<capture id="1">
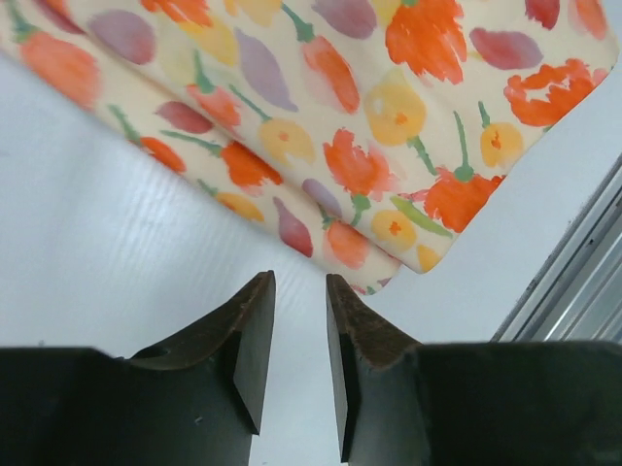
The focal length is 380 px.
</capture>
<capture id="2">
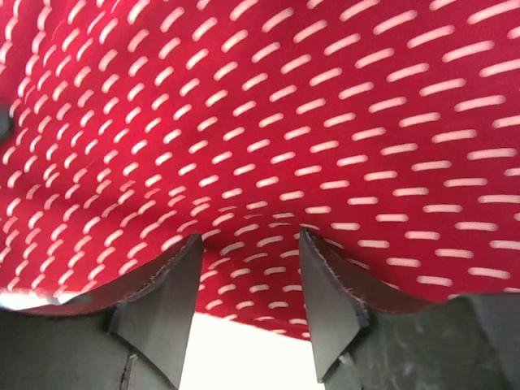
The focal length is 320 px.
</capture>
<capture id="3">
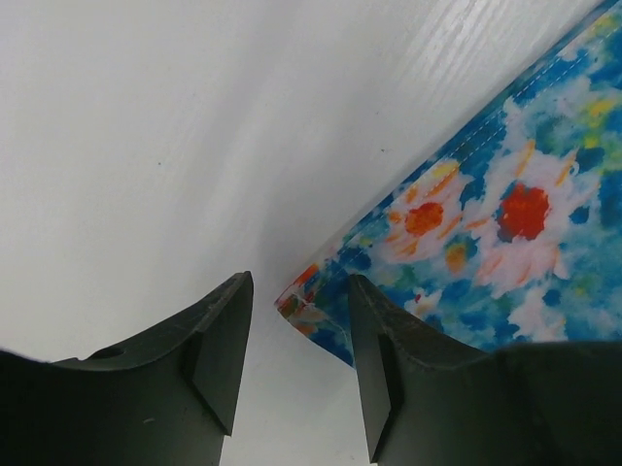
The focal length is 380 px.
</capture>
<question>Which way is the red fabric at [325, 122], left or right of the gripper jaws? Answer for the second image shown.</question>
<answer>right</answer>
